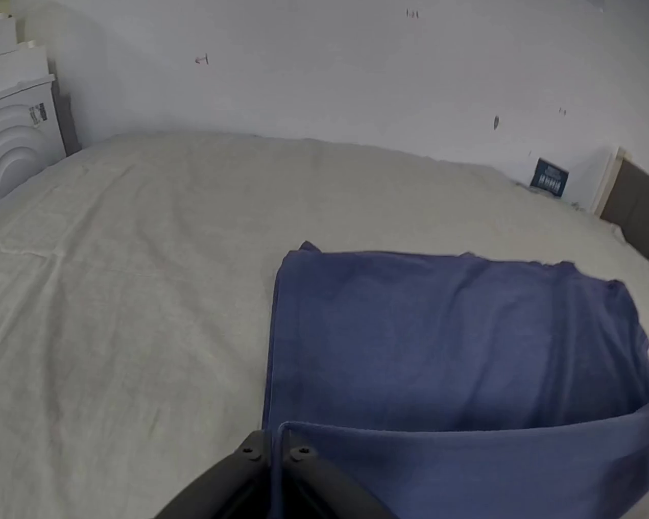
(1) Please compute the straight-line distance between point [69, 467] and point [276, 349]. I need it in m. Just the number.
Solution: 0.188
(2) What's the camera's distance to point [281, 507] (m)? Just the number.
Solution: 0.071
(3) Determine whether point [315, 475] is located at a distance greater than 0.15 m from the camera.
Solution: no
(4) How much distance lies between point [315, 475] and point [42, 306], point to point (m)? Just the number.
Solution: 0.333
(5) the depth at point [170, 251] (m)? Just the number.
Solution: 0.303
(6) Measure how much further back point [245, 138] is relative to point [69, 467]. I need it in m. Just the number.
Solution: 0.685
(7) Give the depth of point [42, 306] relative to the camera. I need it in m. Just the number.
Solution: 0.207
